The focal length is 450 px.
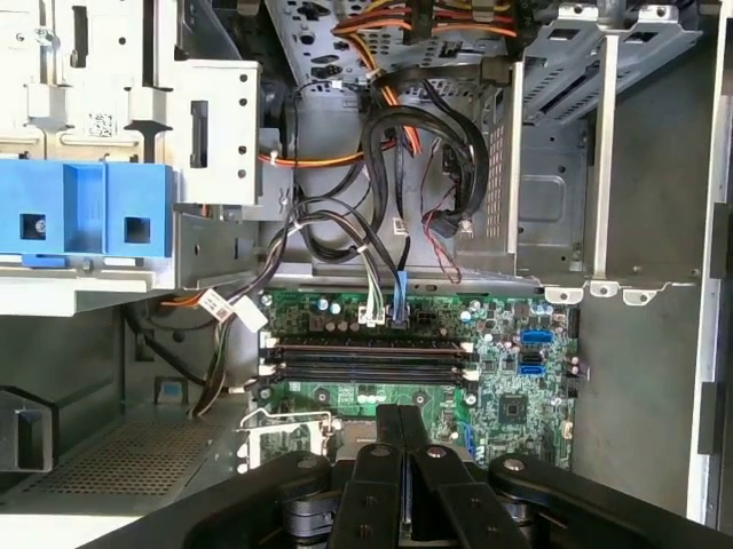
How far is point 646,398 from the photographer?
0.266m

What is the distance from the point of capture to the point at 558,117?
0.322 meters

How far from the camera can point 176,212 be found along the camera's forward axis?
0.195m

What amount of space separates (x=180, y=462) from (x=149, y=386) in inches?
4.52

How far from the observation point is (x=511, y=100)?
0.210 metres

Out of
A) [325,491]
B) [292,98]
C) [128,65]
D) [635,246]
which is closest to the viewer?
[325,491]

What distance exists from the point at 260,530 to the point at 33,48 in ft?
0.702

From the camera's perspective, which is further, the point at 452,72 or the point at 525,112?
the point at 525,112

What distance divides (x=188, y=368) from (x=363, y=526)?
0.307 m

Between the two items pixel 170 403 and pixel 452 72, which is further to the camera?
pixel 170 403

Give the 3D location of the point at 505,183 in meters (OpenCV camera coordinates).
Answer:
(0.067, -0.047, 0.219)

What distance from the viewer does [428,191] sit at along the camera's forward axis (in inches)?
13.66

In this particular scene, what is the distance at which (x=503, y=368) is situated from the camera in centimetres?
34.5

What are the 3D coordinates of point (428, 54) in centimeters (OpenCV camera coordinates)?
(3.7, -13.4, 26.7)

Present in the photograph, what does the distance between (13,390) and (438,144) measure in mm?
298

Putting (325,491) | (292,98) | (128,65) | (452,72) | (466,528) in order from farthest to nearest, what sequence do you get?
(292,98), (452,72), (128,65), (325,491), (466,528)

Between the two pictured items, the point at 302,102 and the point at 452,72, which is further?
the point at 302,102

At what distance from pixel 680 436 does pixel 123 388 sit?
0.377 meters

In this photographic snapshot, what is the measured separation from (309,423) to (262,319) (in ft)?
0.290

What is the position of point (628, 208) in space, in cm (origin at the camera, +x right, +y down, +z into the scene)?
(16.6, -4.5, 28.6)

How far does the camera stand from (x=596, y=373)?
12.61 inches

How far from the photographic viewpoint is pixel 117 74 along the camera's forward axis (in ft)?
0.621

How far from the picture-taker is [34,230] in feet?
0.616
